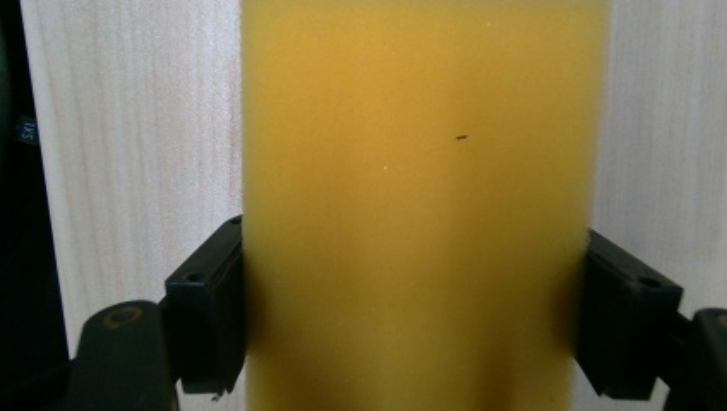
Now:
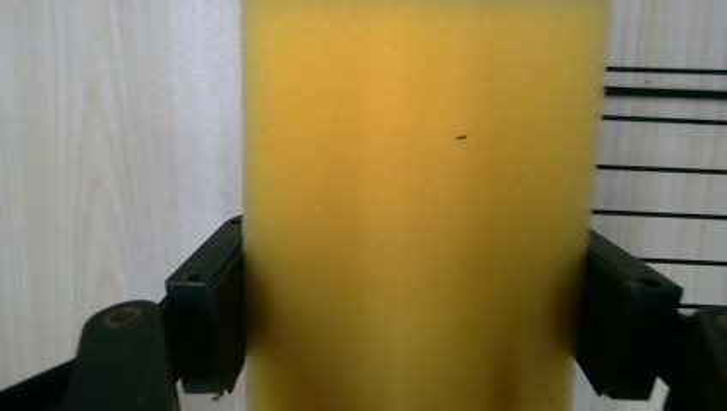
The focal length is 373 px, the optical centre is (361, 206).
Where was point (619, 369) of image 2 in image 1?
on the gripper
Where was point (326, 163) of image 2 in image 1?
moved
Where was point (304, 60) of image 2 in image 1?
moved
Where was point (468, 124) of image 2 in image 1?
moved
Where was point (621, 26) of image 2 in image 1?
out of view
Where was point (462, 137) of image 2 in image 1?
moved
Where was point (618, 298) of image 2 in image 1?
on the gripper
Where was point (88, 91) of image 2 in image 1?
out of view
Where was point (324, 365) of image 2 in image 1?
moved
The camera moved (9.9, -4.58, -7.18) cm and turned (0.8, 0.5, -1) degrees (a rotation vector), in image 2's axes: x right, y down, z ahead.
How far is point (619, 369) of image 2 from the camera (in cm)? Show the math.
Same point in image 1: it moves with the camera, so can't triangulate
Depth ≈ 6.3 cm
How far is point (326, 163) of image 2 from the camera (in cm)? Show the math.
Same point in image 1: it moved, so can't triangulate
Depth ≈ 6.0 cm
